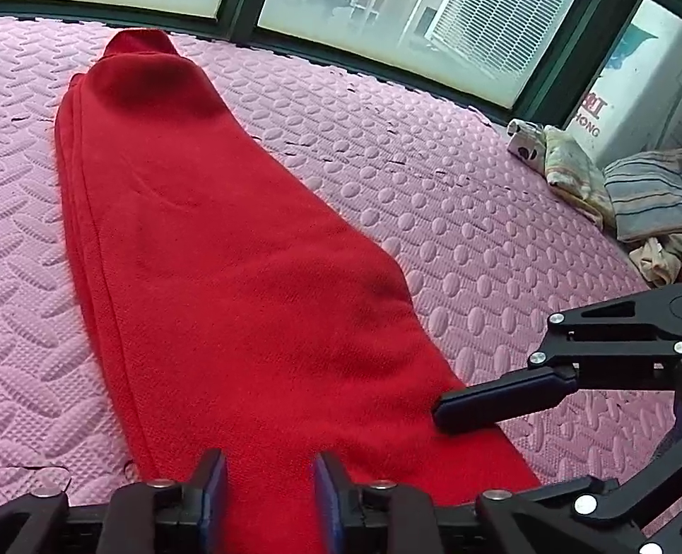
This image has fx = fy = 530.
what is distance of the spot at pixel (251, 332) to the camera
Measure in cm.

22.6 centimetres from the camera.

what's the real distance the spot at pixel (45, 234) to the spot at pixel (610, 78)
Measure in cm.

It comes to 125.3 centimetres.

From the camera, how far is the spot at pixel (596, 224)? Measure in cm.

The camera is 71.0 centimetres from the spot at pixel (596, 224).

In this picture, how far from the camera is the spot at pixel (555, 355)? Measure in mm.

203 millimetres or so.

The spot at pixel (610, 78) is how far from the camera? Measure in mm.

Approximately 1085 millimetres.

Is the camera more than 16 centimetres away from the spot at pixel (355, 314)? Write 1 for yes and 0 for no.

1

